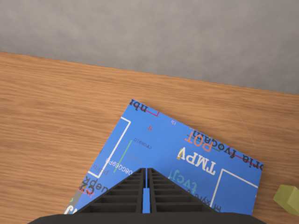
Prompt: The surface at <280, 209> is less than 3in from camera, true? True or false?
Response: False

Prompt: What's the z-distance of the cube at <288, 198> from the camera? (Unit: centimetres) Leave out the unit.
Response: 15.3

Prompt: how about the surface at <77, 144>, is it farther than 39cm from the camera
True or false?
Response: False

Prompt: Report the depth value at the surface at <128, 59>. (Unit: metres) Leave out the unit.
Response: 0.571

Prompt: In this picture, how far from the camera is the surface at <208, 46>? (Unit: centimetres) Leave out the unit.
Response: 46.7

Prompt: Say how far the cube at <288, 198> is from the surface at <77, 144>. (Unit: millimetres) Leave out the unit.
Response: 220

